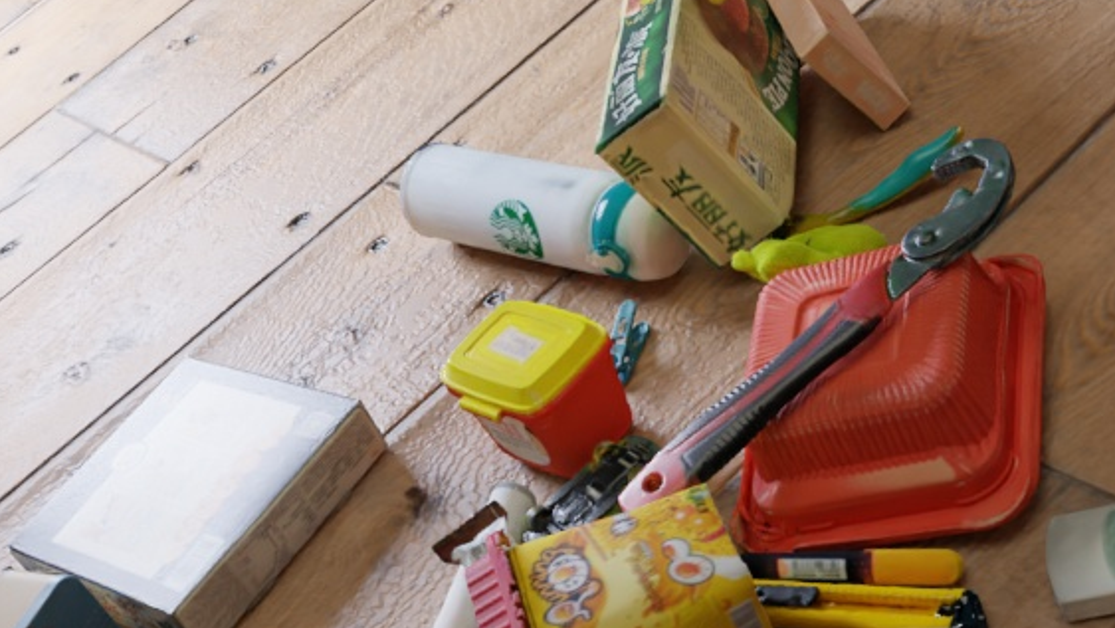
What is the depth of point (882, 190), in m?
1.09
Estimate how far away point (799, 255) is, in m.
1.03
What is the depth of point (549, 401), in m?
1.00
